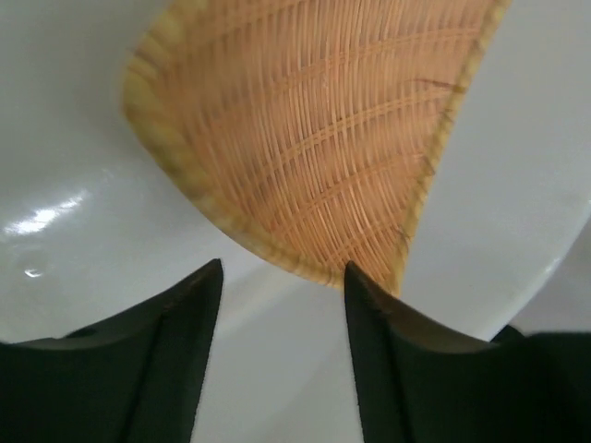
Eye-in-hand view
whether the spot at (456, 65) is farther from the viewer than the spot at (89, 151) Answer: yes
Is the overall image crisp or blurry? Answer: Blurry
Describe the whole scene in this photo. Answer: A tan, woven-looking item with rounded corners and a yellowish rim rests on a smooth, pale grey surface with a curved edge. Two dark gripper fingers reach in from the bottom of the view. A glossy highlight shines on the surface at the left, and a dark area is visible beyond its edge at the lower right.
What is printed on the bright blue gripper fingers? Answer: The fingers are black, not blue.
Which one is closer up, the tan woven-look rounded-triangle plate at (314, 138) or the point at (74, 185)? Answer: the point at (74, 185)
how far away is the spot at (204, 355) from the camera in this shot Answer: ~123 mm
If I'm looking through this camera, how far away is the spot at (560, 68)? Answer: ~231 mm
